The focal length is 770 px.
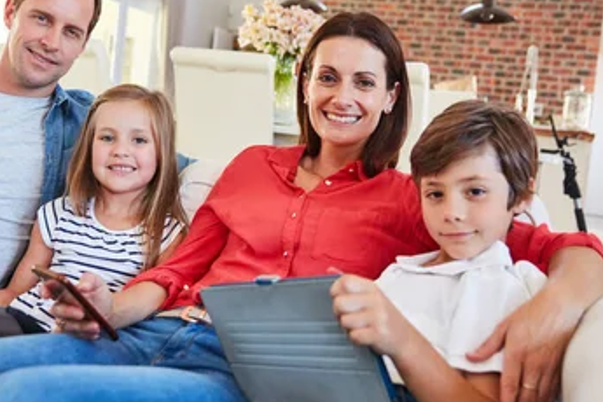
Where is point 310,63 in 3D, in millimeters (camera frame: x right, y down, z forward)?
(17, -267, 1484)

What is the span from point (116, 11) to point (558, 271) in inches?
283

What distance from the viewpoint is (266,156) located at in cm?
151

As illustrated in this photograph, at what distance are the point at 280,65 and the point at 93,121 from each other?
2375 mm

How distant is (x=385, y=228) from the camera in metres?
1.35

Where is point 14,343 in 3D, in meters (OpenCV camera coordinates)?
(-0.42, 0.21, 1.10)

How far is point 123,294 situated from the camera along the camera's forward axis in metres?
1.30

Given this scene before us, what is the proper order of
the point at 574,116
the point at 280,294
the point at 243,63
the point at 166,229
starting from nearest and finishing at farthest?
the point at 280,294
the point at 166,229
the point at 243,63
the point at 574,116

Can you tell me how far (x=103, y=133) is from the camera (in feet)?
4.94

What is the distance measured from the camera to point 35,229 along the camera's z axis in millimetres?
1527

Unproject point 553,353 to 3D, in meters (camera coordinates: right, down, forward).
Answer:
(0.32, 0.19, 1.02)

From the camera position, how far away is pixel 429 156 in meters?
1.19

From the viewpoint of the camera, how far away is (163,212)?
1.52 metres

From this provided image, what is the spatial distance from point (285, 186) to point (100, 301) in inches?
16.5

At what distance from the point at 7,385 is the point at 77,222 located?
1.98ft

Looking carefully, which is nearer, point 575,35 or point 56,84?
point 56,84

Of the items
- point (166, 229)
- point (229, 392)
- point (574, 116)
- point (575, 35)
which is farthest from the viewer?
point (575, 35)

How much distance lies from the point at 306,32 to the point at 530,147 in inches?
102

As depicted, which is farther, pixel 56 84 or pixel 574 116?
pixel 574 116

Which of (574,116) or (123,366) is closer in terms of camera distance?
(123,366)

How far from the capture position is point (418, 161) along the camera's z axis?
1210 millimetres

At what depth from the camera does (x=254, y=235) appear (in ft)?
4.48

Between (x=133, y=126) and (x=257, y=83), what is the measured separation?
2.20 meters
